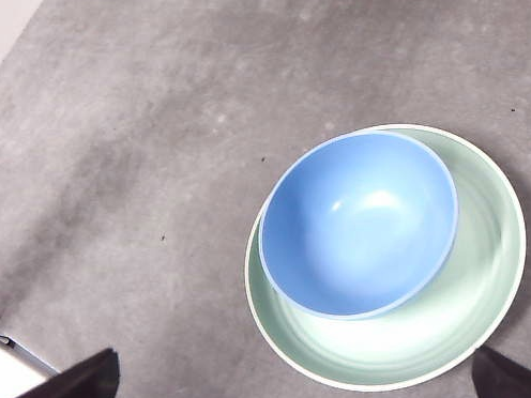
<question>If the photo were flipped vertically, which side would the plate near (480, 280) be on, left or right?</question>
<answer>Right</answer>
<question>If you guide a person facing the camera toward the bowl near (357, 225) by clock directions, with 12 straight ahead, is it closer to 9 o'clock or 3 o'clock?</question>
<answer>9 o'clock</answer>
